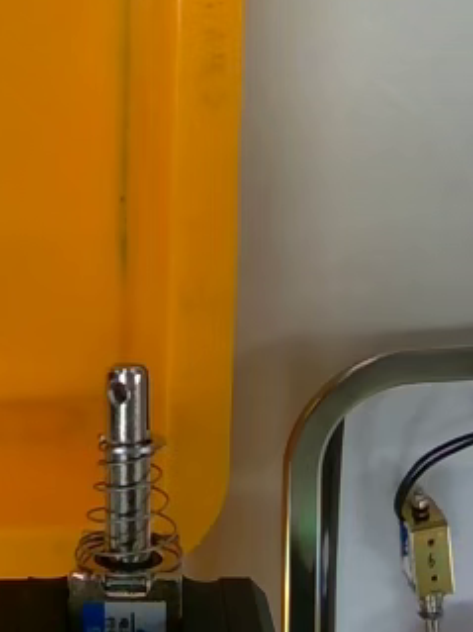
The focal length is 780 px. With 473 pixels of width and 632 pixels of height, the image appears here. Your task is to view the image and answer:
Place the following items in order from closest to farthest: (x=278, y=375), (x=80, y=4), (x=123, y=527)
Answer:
1. (x=123, y=527)
2. (x=80, y=4)
3. (x=278, y=375)

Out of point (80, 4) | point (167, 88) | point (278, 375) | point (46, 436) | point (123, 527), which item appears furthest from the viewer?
point (278, 375)

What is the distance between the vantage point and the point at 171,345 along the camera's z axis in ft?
0.613

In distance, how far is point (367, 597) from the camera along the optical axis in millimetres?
306

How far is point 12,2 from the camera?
211mm

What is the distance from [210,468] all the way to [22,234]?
3.65 inches

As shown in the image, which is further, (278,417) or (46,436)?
(278,417)

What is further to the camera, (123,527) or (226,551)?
(226,551)

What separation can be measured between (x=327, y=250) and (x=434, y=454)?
0.076m

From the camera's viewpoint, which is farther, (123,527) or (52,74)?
(52,74)

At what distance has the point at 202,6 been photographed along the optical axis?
0.162 m

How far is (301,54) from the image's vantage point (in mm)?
237

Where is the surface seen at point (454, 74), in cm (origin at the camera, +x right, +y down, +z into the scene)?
(6.8, -7.6, 25.0)

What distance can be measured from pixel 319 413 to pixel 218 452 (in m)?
0.054

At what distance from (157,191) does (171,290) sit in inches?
1.04

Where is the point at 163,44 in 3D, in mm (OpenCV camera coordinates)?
(-16, -62, 172)

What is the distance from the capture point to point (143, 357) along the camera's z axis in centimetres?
22.4

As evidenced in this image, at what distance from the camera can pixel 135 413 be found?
0.100m

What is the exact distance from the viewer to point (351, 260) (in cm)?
26.3

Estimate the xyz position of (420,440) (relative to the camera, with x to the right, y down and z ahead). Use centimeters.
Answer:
(6.3, 4.3, 28.9)

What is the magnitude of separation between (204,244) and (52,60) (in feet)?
0.277

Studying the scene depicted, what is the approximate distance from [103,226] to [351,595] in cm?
16.6

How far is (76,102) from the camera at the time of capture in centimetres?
22.5
